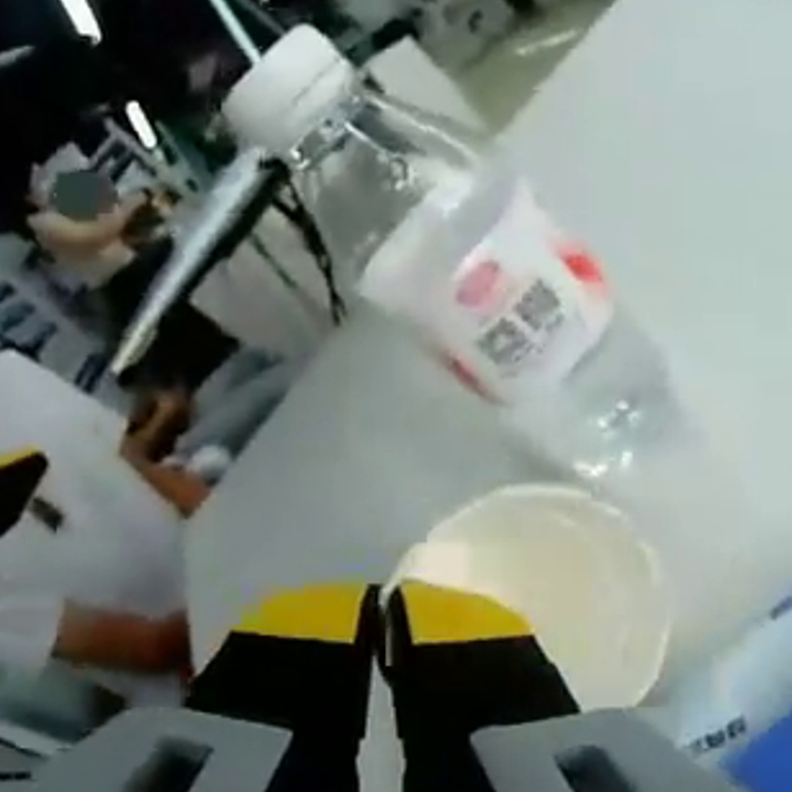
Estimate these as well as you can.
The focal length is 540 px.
<question>How wide does the bottle measure? Use m. Format: JSON</question>
<answer>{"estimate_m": 0.047}</answer>
